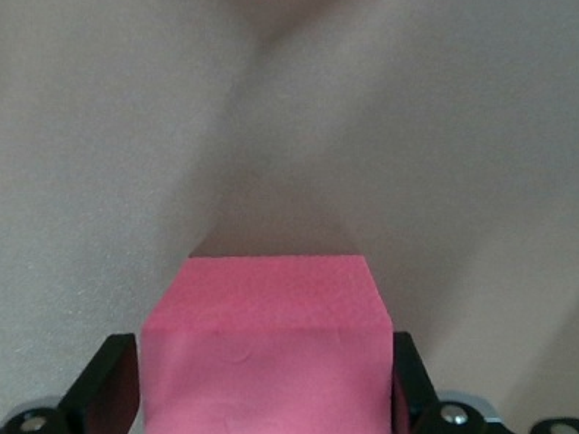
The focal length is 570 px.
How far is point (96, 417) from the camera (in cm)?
12.2
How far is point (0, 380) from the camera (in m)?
0.196
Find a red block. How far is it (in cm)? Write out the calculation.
Position in the image: (266, 365)
Endpoints: (141, 376), (390, 376)
Size in the image = 390 - 141 = 249 px
True size ~ 6.0 cm
Depth = focal length * true size / size in the image = 570 * 6.0 / 249 = 13.7 cm
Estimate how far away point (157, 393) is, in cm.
13.5
